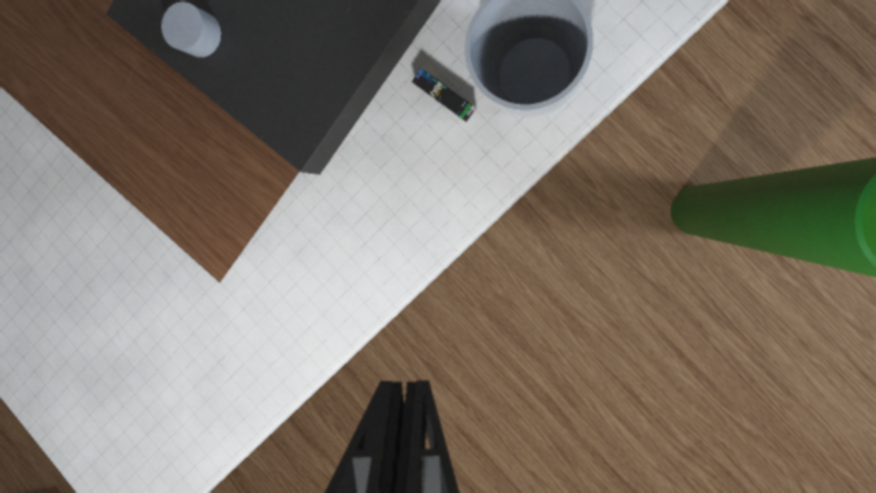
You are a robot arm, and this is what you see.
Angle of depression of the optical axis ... 77 degrees
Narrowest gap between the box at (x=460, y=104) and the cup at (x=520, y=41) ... 1.7 cm
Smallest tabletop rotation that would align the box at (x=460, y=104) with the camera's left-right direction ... 37 degrees
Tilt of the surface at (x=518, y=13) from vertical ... 7 degrees
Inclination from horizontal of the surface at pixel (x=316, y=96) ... 0 degrees
